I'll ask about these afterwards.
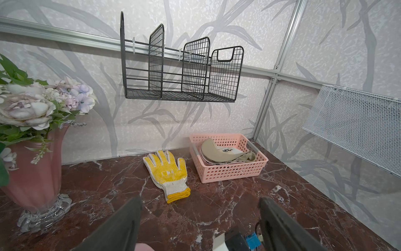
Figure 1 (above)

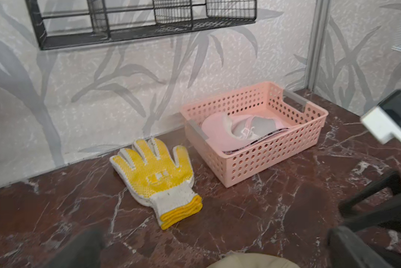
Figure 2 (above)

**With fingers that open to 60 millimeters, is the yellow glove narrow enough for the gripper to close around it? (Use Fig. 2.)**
nope

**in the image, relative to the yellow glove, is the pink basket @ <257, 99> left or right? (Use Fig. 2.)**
right

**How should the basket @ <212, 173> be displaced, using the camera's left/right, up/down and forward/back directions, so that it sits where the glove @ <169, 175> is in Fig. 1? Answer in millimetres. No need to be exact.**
left: 155 / down: 7 / forward: 3

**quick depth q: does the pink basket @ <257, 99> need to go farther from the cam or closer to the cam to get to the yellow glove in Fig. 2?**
closer

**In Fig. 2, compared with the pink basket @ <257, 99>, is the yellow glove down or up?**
down

